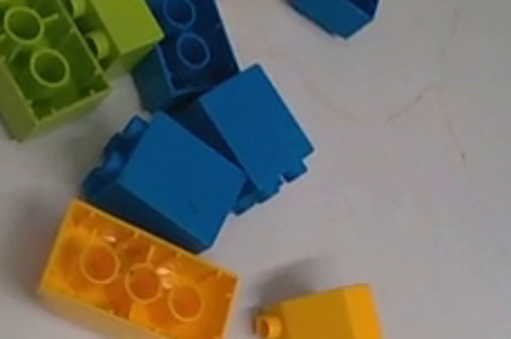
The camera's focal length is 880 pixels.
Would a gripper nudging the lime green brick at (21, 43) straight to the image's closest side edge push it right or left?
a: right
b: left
b: left
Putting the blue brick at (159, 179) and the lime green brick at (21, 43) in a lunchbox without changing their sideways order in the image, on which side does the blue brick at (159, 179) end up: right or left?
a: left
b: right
b: right
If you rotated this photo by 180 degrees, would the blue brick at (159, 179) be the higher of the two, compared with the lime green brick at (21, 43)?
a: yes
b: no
a: yes
